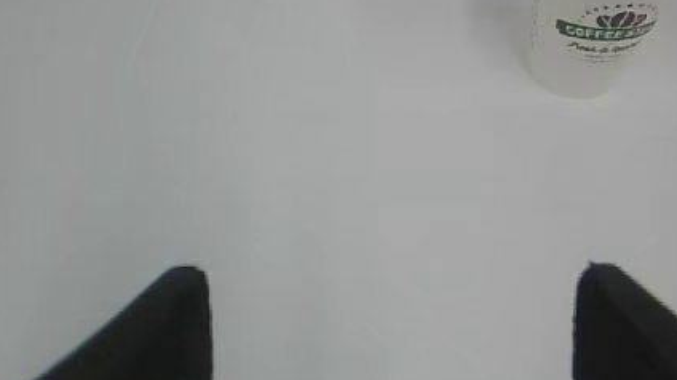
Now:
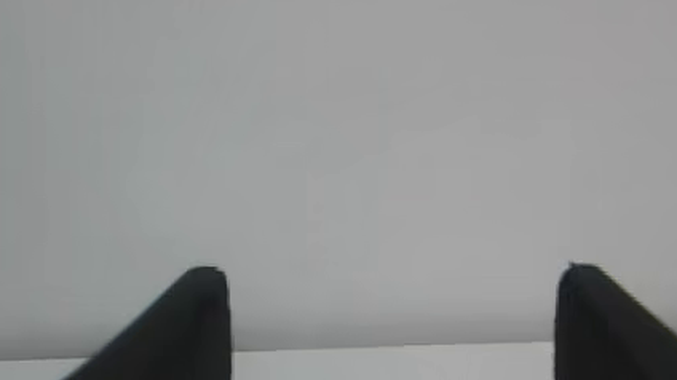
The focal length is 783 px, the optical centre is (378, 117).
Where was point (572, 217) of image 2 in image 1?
out of view
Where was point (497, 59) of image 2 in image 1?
out of view
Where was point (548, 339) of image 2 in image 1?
out of view
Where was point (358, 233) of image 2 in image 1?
out of view
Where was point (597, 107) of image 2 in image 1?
out of view
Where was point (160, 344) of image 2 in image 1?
on the gripper
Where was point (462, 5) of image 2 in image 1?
out of view
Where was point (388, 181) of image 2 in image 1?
out of view
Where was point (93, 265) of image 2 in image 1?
out of view
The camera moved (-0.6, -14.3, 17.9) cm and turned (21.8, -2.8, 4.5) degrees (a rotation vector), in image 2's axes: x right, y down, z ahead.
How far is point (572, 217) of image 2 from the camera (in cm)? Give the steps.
Match in image 1: out of view, so can't triangulate
Depth ≈ 47.8 cm
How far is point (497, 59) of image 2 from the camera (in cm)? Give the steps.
Match in image 1: out of view, so can't triangulate
Depth ≈ 42.0 cm
